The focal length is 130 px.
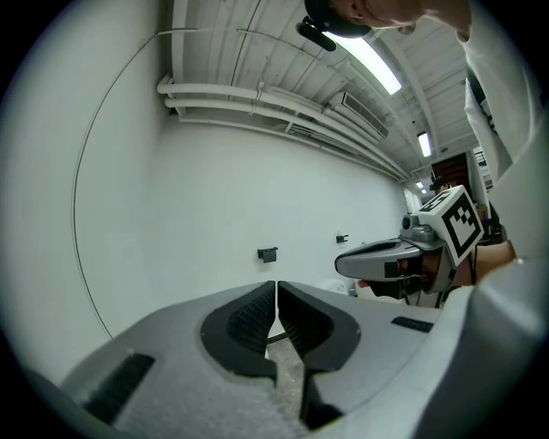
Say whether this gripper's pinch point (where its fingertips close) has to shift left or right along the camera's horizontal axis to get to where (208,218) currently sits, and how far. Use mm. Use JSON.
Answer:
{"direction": "left", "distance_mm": 612}

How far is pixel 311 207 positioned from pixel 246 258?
3.306 feet

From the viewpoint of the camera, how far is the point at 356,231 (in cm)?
195.9

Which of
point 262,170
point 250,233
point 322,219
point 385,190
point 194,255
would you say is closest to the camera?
point 194,255

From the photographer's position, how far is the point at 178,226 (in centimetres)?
100.7

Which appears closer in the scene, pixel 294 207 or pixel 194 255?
pixel 194 255

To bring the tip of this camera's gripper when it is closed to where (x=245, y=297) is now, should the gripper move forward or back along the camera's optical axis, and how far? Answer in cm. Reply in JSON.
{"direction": "back", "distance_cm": 2.9}

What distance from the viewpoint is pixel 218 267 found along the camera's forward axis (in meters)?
1.09

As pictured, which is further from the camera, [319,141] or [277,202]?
[319,141]

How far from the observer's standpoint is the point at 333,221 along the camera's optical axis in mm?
1750

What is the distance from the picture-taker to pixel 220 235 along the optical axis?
1148 mm

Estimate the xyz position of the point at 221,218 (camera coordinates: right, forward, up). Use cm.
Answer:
(-48.8, 117.5, 0.5)

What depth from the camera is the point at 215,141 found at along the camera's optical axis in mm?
1255

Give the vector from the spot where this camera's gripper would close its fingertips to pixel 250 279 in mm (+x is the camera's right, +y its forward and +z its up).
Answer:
(-236, 1076, -536)

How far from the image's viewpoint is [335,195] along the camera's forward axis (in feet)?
6.12

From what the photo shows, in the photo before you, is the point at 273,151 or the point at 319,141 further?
the point at 319,141

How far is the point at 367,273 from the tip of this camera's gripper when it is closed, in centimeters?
9.3

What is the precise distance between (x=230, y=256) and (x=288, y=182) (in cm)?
107.1

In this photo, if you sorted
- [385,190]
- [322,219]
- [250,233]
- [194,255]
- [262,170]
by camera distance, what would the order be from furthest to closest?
[385,190], [322,219], [262,170], [250,233], [194,255]

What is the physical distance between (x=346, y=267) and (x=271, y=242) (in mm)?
1219

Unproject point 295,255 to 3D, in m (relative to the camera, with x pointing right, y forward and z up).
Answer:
(0.249, 1.423, -0.412)

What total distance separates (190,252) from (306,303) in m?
1.23

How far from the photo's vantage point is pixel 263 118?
1573 mm

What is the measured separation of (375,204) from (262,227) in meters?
2.61

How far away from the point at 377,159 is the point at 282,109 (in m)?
2.27

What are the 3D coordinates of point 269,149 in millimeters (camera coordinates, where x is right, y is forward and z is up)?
(-46, 1514, 870)

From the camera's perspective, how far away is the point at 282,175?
1.52m
